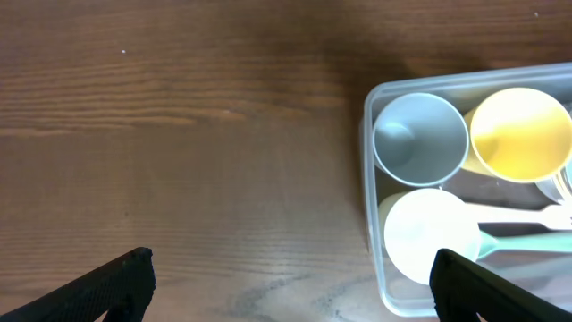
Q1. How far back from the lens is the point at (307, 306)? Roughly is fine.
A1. Approximately 326 mm.

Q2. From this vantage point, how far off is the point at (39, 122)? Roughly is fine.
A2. Approximately 352 mm.

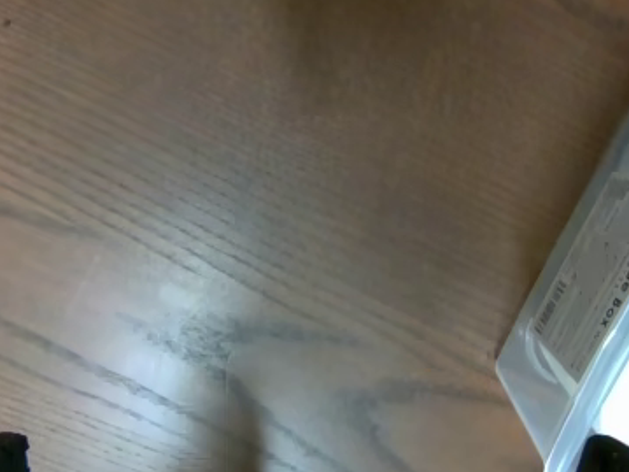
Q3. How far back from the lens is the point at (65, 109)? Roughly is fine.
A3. Approximately 264 mm.

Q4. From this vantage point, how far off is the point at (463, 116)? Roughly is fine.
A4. Approximately 271 mm.

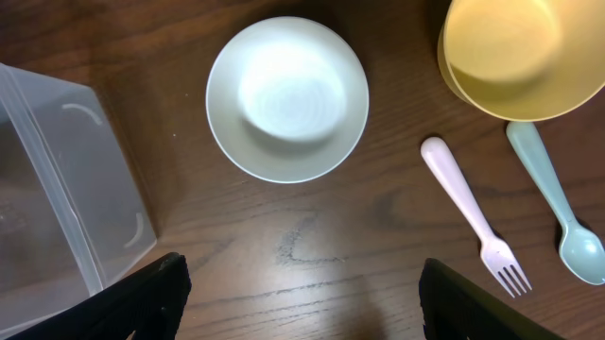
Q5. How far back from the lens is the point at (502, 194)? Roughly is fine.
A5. Approximately 268 mm.

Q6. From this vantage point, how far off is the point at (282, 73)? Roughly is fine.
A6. Approximately 264 mm.

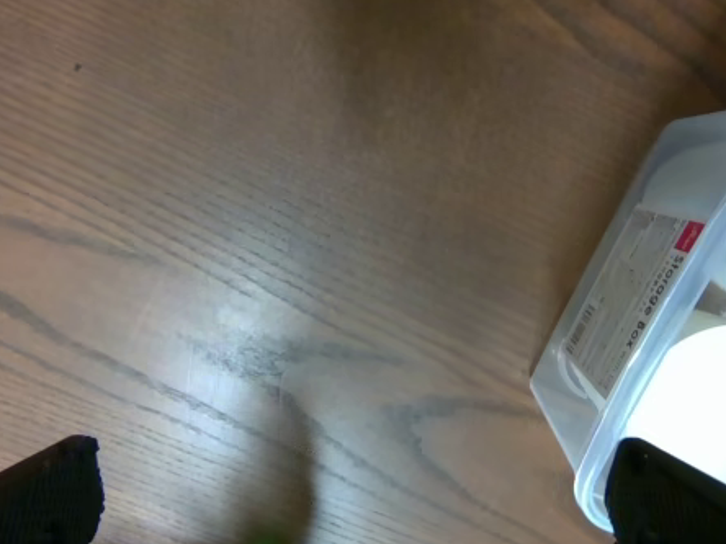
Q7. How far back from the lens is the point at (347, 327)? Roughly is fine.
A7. Approximately 292 mm.

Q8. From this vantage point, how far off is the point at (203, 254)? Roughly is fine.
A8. Approximately 279 mm.

